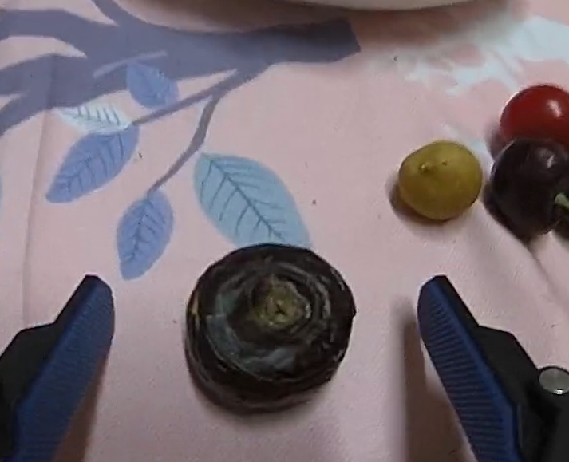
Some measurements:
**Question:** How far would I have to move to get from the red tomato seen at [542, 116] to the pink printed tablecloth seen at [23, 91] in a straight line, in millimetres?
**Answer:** From the red tomato seen at [542, 116] to the pink printed tablecloth seen at [23, 91] it is 189mm.

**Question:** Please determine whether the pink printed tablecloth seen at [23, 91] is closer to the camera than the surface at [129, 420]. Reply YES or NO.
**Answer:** NO

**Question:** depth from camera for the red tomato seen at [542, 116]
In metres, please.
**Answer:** In this image, the depth of the red tomato seen at [542, 116] is roughly 0.149m.

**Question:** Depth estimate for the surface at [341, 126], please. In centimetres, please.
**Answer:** From where the picture was taken, the surface at [341, 126] is about 16.7cm away.

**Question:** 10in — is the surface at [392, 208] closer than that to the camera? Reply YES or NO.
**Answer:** YES

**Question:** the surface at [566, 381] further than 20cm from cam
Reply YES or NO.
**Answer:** NO

